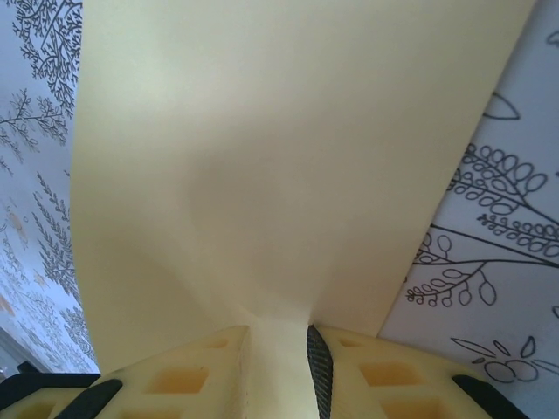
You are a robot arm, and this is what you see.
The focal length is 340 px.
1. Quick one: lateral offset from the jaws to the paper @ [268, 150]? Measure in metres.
0.004 meters left
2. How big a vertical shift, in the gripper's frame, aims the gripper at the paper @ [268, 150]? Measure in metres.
0.052 meters up
